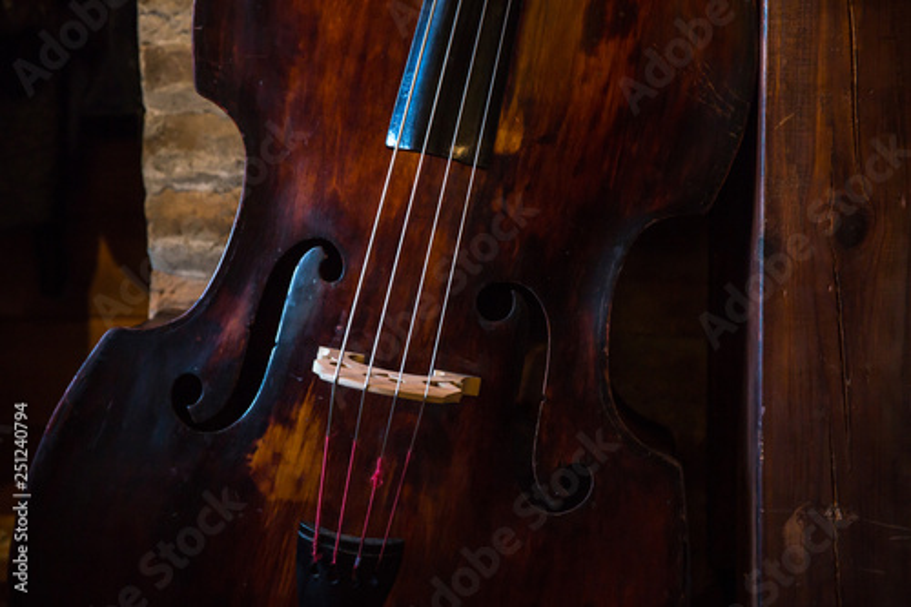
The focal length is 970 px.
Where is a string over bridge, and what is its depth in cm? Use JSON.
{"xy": [392, 380], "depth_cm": 90.5}
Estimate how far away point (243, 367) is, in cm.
92.5
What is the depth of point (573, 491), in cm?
91.7
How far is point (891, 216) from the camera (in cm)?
91.9
